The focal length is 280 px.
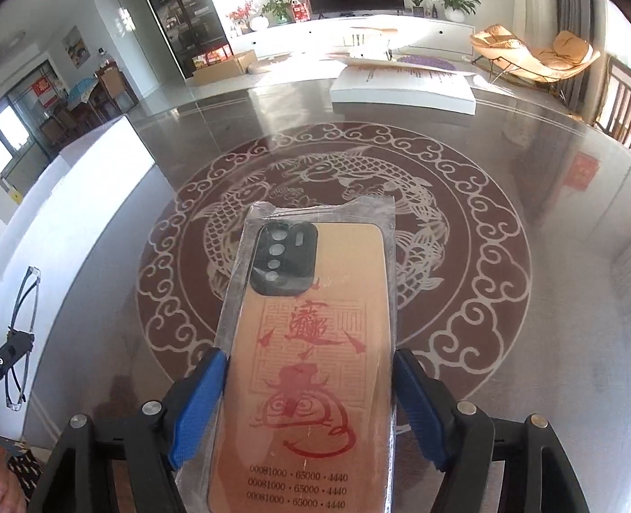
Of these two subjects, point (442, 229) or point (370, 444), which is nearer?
point (370, 444)

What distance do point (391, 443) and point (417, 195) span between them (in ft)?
0.664

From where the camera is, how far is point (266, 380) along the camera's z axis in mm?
105

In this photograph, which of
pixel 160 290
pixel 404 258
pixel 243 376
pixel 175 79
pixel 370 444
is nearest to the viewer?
pixel 370 444

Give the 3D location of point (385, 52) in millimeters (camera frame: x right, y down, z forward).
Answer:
(679, -1966, 2041)

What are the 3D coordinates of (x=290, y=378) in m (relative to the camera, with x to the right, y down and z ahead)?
(-0.010, 0.050, 0.105)

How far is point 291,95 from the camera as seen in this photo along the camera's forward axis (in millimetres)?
420

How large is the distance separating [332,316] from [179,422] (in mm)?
83

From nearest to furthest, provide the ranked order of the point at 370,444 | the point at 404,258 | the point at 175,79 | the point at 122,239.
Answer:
1. the point at 370,444
2. the point at 404,258
3. the point at 122,239
4. the point at 175,79

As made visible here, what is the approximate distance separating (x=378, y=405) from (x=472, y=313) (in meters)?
0.109

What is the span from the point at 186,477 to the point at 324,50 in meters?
3.132

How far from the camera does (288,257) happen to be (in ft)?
0.486

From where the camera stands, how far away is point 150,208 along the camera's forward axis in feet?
1.005

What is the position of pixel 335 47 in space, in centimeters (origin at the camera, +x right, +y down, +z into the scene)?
(21.7, -214.9, 220.3)

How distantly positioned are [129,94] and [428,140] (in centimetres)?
495.0

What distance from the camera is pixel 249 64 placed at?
237.7 cm

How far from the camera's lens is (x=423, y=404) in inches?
2.79

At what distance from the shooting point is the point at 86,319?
22.6 cm

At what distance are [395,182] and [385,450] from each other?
0.724 ft

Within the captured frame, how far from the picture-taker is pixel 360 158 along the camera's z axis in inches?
10.81

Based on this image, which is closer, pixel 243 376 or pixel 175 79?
pixel 243 376

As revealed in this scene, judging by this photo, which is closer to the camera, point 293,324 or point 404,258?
point 293,324

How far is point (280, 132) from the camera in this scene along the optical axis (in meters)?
0.340
